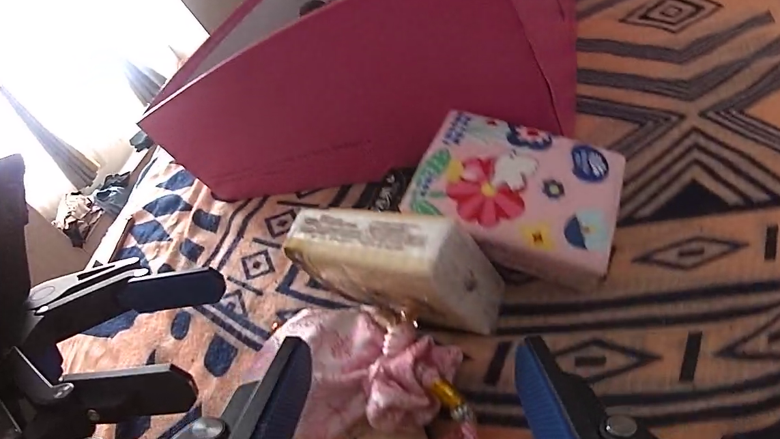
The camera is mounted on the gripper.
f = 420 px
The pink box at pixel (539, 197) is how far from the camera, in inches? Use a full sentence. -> Along the camera's viewing axis, the pink box at pixel (539, 197) is 5.4 inches out.
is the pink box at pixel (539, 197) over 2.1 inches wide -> Yes.
